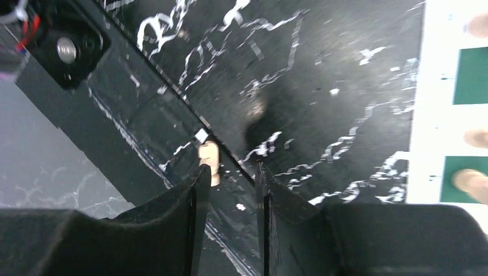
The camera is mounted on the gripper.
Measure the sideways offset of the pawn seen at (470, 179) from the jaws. 0.164 metres to the right.
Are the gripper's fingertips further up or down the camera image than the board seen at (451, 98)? Down.
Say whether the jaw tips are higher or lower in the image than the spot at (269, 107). Lower.
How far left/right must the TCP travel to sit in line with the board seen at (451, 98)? 0.152 metres to the right.
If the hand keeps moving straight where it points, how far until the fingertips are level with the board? 0.048 metres.
